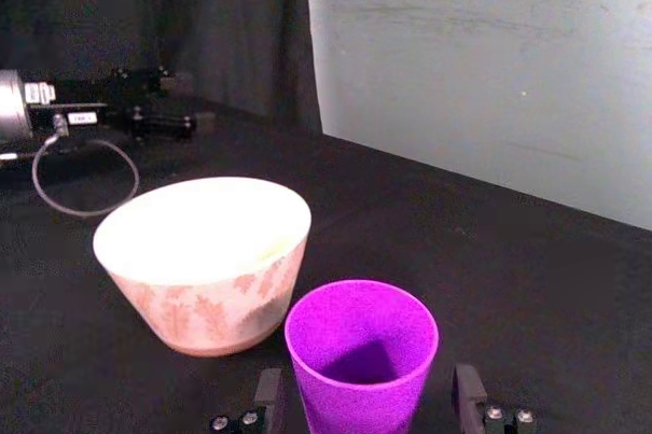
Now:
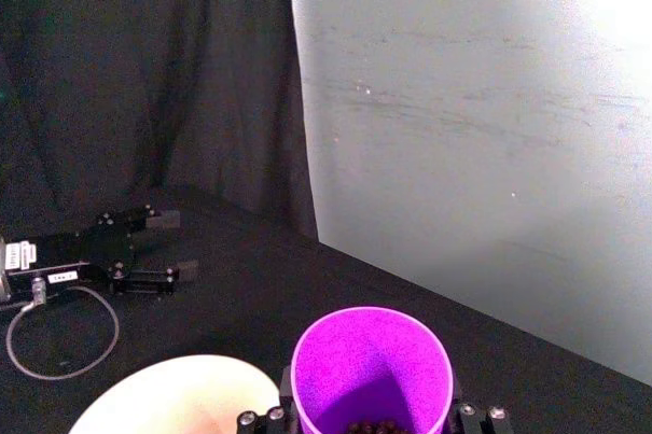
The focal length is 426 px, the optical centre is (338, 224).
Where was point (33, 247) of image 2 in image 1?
[52, 88]
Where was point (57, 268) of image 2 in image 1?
[77, 107]
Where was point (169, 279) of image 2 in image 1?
[187, 124]
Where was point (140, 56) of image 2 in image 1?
out of view
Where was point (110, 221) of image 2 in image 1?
[125, 75]
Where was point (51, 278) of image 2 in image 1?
[71, 117]
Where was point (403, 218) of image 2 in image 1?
[411, 129]
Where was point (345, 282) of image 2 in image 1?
[355, 161]
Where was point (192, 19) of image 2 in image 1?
out of view
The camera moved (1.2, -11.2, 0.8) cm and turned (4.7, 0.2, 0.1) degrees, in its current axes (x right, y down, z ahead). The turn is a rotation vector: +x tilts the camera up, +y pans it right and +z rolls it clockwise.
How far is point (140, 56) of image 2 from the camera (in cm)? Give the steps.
Match in image 1: out of view, so can't triangulate
Depth by eye ≈ 79.3 cm
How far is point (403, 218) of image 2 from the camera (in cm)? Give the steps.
Match in image 1: (411, 129)
Lens distortion: small
Corrected for the turn = (411, 129) rotated by (-4.7, -0.2, -0.1) degrees = (408, 165)
Parallax in y = 165 − 218 = -53 px
Pixels from centre = 165 − 224 = -59 px
Depth = (focal length × move down − pixels from centre × move ahead) / parallax = (426 × (-11.2) − (-59) × 0.8) / (-53) = (-4771.2 − (-47.2)) / (-53) = -4724 / (-53) = 89.1 cm
